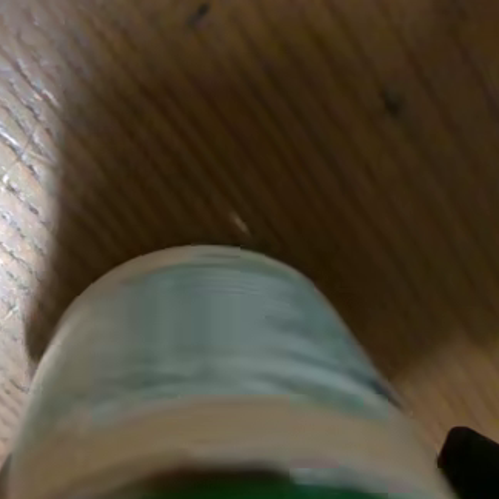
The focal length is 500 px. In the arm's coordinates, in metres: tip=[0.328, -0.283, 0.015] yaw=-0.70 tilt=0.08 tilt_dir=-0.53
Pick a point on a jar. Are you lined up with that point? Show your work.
Jar: at (214, 354)
Where the gripper would land: (182, 378)
Gap right in the picture ≈ 0.003 m
Gap up in the picture ≈ 0.029 m
Picture right, in the arm's axes = (cos(yaw), sin(yaw)) = (cos(-0.70), sin(-0.70)) = (0.765, -0.644)
Picture up, in the arm's axes = (-sin(yaw), cos(yaw)) = (0.644, 0.765)
Move = gap right × picture right + gap up × picture up = 0.003 × (0.765, -0.644) + 0.029 × (0.644, 0.765) = (0.021, 0.020) m
Goal = tip + move = (0.328, -0.283) + (0.021, 0.020) = (0.349, -0.263) m
Distance to move = √(0.021² + 0.020²) = 0.029 m
Lined up (within 0.02 m)? 0.029 ≥ 0.02, so no
